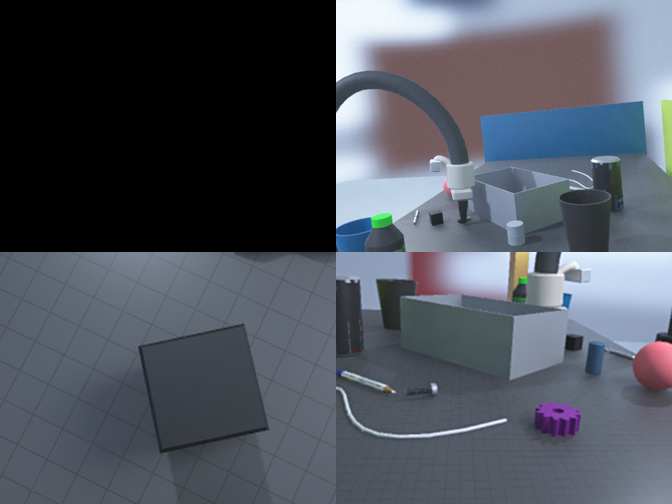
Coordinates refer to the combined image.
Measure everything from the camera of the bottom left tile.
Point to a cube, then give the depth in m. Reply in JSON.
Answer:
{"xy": [202, 387], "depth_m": 0.101}

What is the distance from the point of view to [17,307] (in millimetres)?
137

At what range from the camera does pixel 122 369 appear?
0.131 meters

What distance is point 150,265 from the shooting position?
136mm

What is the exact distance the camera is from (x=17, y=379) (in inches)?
5.25

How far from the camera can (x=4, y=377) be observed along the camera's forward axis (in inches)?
5.26
